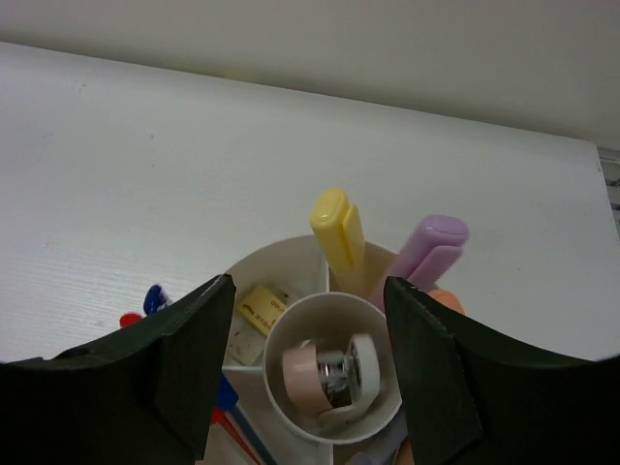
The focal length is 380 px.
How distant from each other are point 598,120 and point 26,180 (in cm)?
54.9

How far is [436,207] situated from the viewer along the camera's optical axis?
1.122ft

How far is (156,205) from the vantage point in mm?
326

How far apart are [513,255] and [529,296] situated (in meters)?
0.037

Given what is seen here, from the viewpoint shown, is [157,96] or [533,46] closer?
[533,46]

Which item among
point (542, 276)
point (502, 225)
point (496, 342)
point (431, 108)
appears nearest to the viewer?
point (496, 342)

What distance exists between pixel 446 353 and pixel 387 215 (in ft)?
0.856

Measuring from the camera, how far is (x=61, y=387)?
5.1cm

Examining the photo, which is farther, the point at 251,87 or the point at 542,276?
the point at 251,87

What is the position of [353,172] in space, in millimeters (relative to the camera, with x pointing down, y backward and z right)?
(-54, -355, 43)

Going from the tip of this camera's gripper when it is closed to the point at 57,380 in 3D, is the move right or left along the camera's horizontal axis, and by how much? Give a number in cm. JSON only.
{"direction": "left", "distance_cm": 3.3}

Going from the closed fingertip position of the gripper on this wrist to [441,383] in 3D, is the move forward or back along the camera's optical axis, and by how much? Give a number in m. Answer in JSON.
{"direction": "back", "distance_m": 0.065}

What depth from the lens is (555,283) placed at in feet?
1.033

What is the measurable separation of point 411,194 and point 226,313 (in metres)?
0.251

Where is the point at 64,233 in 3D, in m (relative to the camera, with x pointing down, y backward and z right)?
(0.003, -0.308, -0.198)

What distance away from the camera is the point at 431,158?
14.50 inches

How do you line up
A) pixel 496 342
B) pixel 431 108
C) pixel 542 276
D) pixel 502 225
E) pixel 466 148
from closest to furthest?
pixel 496 342 → pixel 542 276 → pixel 502 225 → pixel 466 148 → pixel 431 108

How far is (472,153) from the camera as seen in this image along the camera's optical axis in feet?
1.228

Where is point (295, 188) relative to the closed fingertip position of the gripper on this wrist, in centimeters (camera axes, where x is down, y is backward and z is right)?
(-5.9, -19.4, -1.0)

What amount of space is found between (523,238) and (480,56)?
0.170 metres

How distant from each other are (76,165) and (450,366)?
0.364 metres

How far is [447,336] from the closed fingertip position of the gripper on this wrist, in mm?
72

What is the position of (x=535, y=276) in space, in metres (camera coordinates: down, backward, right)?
(0.038, -0.317, 0.191)

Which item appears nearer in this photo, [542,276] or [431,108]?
[542,276]

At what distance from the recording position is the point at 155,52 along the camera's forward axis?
40.4 cm

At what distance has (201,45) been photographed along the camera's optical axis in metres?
0.386

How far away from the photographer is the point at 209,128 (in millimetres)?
369
